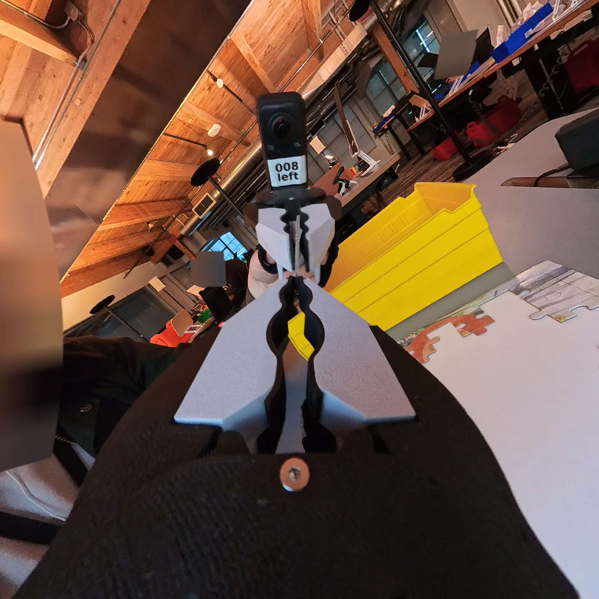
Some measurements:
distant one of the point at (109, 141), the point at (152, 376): The point at (109, 141)
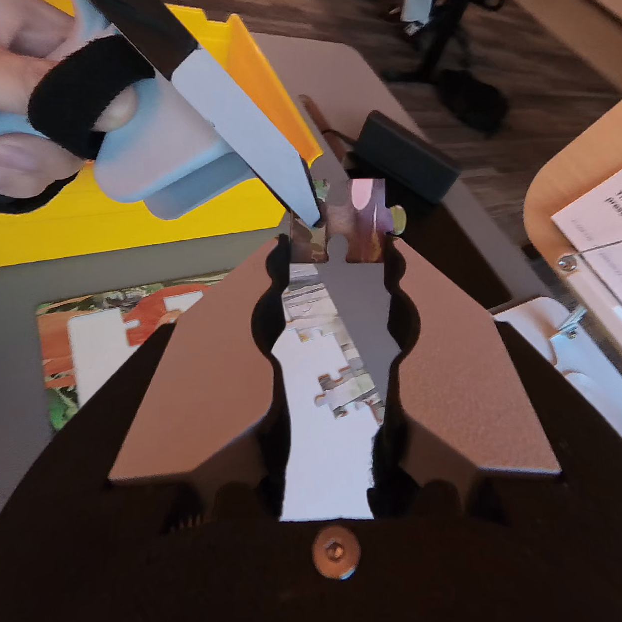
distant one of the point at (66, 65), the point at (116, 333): The point at (116, 333)
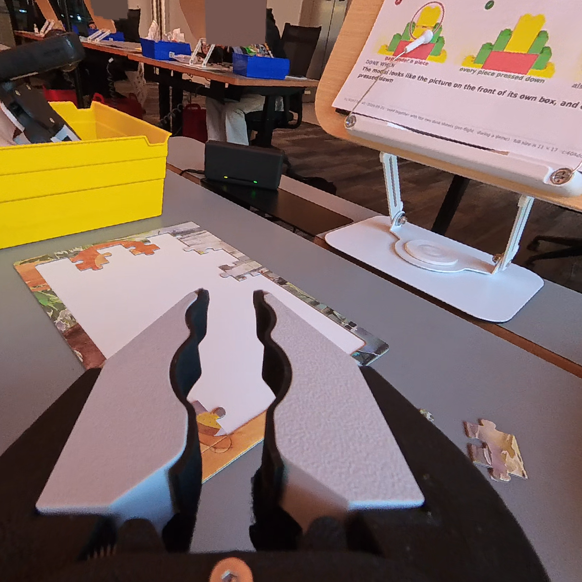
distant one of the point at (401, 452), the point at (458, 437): The point at (458, 437)
